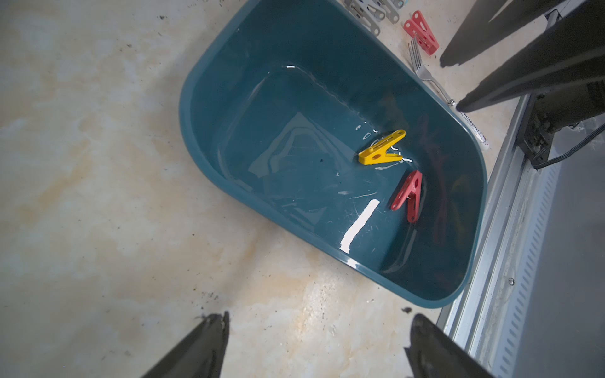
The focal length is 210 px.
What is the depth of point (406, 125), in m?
0.21
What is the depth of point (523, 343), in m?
0.28
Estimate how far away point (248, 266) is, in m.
0.17
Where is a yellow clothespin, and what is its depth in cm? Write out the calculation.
Location: (375, 155)
Edge pixels: (379, 141), (391, 161)
Size in pixels = sqrt((391 - 379)**2 + (161 - 141)**2) = 23 px
Actual size ~ 2.6 cm
Depth = focal length * actual size / size in pixels = 210 * 2.6 / 23 = 23.7 cm
